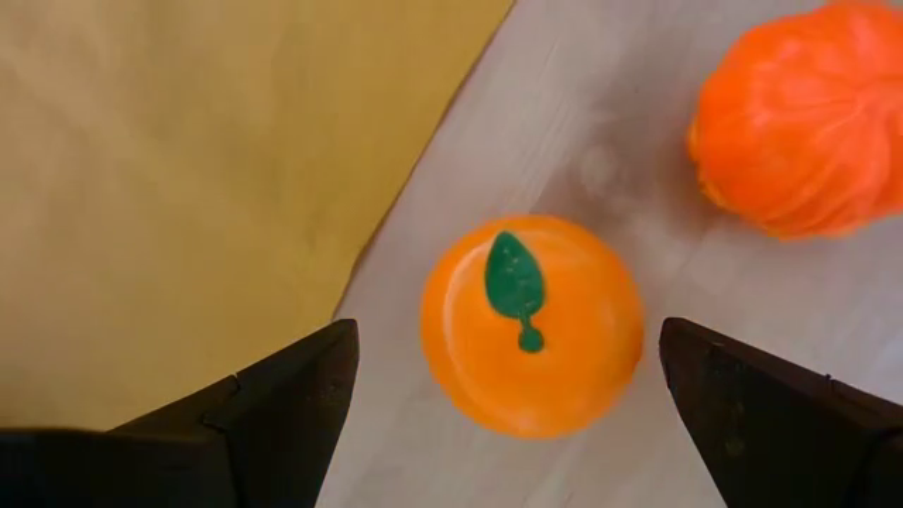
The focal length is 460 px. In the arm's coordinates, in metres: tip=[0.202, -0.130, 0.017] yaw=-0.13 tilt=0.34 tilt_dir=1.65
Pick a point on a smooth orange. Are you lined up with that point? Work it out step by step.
Smooth orange: at (529, 343)
Spot straight below the gripper: (498, 338)
Offset right in the picture ≈ 0.006 m
Offset up in the picture ≈ 0.004 m
Picture right, in the arm's axes = (cos(yaw), sin(yaw)) = (cos(-0.13), sin(-0.13)) = (0.992, -0.130)
Picture up, in the arm's axes = (-sin(yaw), cos(yaw)) = (0.130, 0.992)
Move = offset right × picture right + offset up × picture up = 0.006 × (0.992, -0.130) + 0.004 × (0.130, 0.992) = (0.006, 0.003) m
New position = tip + move = (0.202, -0.130) + (0.006, 0.003) = (0.208, -0.127) m
Length of the move = √(0.006² + 0.003²) = 0.007 m
Lined up (within 0.02 m)? 0.007 < 0.02, so yes
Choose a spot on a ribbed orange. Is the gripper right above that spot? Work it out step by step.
Ribbed orange: at (804, 113)
Spot straight below the gripper: (498, 338)
Offset right in the picture ≈ 0.061 m
Offset up in the picture ≈ 0.048 m
Picture right, in the arm's axes = (cos(yaw), sin(yaw)) = (cos(-0.13), sin(-0.13)) = (0.992, -0.130)
Picture up, in the arm's axes = (-sin(yaw), cos(yaw)) = (0.130, 0.992)
Move = offset right × picture right + offset up × picture up = 0.061 × (0.992, -0.130) + 0.048 × (0.130, 0.992) = (0.067, 0.040) m
New position = tip + move = (0.202, -0.130) + (0.067, 0.040) = (0.269, -0.090) m
Length of the move = √(0.067² + 0.040²) = 0.078 m
Lined up (within 0.02 m)? 0.078 ≥ 0.02, so no
